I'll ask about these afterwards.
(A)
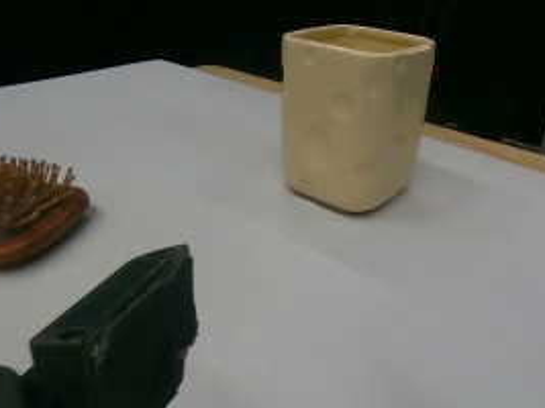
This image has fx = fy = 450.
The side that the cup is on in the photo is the right.
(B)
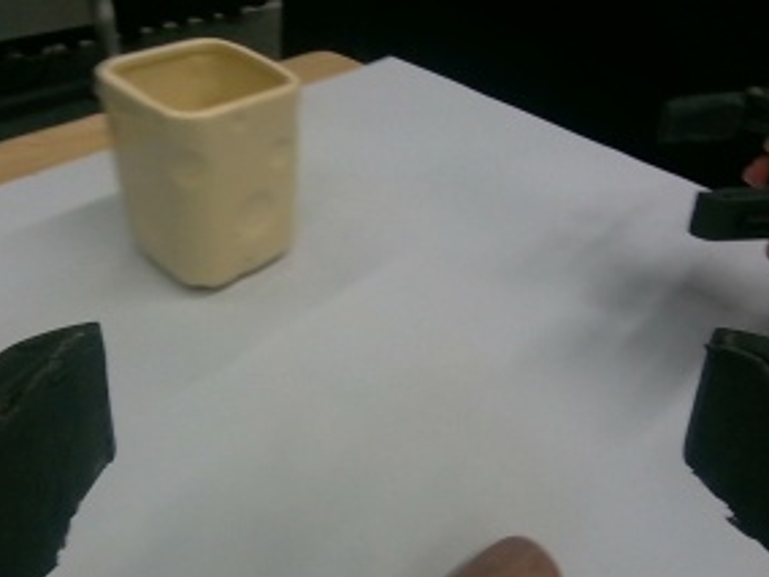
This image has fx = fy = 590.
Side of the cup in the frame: left.
